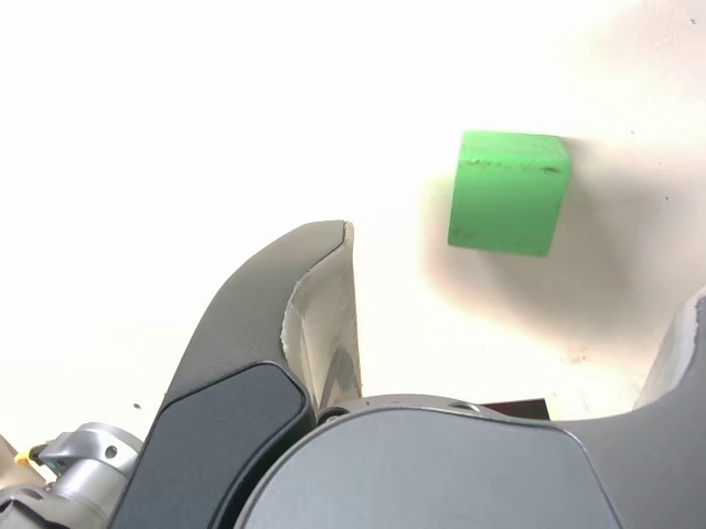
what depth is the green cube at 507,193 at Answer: Estimated at 16.2 cm.
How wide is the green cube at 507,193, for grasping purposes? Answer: About 3.9 cm across.
